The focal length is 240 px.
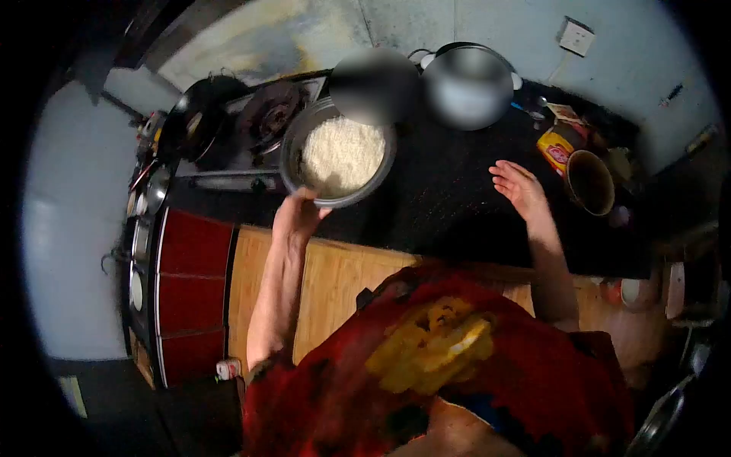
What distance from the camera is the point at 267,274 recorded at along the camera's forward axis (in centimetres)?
30.3

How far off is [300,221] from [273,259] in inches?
2.73

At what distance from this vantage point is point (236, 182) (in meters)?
0.596

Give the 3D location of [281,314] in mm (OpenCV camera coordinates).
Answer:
(-144, 127, 301)

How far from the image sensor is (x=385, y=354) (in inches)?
7.69

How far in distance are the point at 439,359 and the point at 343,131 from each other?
1.295 ft

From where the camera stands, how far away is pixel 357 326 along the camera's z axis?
0.244 metres

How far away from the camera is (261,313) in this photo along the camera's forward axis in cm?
29.1

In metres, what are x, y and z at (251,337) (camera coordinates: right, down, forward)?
(-0.193, 0.166, 0.285)

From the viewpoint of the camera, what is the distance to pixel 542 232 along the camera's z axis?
0.334 meters

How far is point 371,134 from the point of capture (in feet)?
1.342

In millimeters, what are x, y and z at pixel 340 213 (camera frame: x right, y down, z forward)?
(-97, -33, 571)

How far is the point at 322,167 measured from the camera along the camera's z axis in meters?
0.410

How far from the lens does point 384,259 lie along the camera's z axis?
1.313 m

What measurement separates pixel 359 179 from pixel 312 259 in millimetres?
1081
